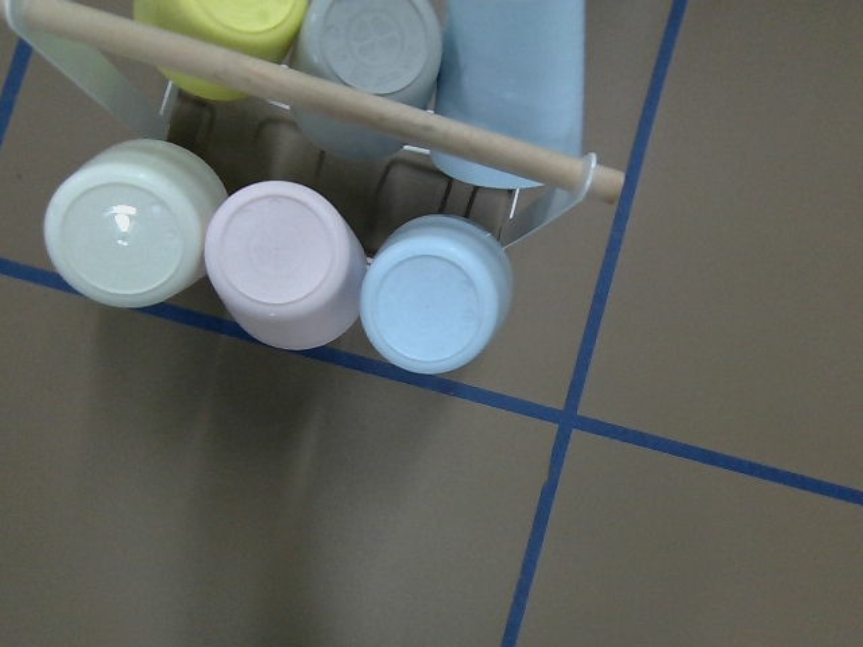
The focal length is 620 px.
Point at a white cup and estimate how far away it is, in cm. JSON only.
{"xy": [127, 221], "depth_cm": 23.8}
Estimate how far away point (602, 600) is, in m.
0.413
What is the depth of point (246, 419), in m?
0.399
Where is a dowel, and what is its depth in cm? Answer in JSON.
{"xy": [122, 37], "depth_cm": 21.8}
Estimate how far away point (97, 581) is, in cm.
39.1
